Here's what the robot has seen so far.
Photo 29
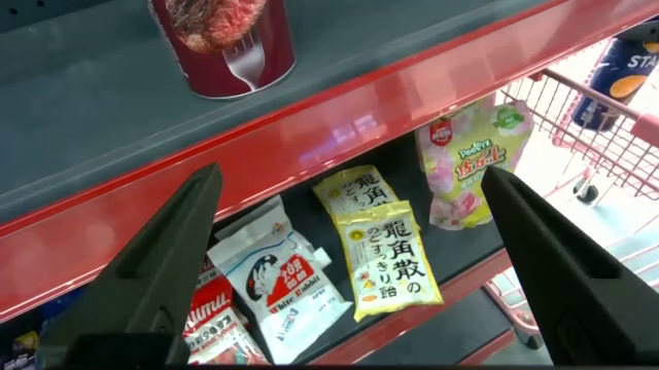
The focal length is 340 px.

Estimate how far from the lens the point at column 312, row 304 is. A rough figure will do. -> 51 centimeters
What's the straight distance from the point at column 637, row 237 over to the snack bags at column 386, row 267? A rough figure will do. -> 101 centimeters
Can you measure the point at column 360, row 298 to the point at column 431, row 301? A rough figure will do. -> 10 centimeters
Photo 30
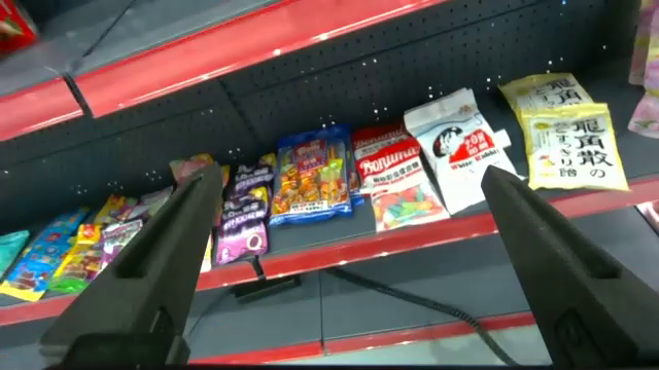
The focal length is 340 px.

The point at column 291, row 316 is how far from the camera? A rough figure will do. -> 96 centimeters
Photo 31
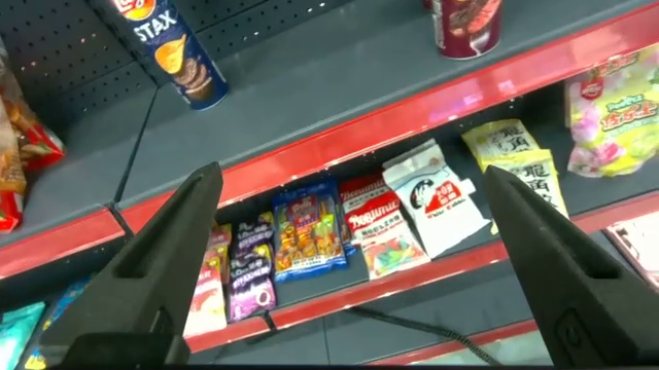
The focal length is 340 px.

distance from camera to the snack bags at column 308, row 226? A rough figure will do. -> 78 centimeters
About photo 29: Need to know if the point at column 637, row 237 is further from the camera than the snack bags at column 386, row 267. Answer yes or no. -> Yes
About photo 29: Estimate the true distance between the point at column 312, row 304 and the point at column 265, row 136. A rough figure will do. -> 39 centimeters
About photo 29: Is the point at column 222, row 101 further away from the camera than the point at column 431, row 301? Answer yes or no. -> No
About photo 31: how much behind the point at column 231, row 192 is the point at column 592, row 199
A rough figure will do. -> 25 centimeters
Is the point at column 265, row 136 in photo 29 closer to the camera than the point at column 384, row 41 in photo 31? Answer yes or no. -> Yes
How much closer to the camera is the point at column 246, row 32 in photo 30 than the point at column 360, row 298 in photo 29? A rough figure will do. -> 21 centimeters
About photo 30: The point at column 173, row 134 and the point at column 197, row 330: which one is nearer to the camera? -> The point at column 173, row 134
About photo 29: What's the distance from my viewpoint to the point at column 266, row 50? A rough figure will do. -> 17 centimeters
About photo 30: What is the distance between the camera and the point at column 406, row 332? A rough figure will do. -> 85 centimeters
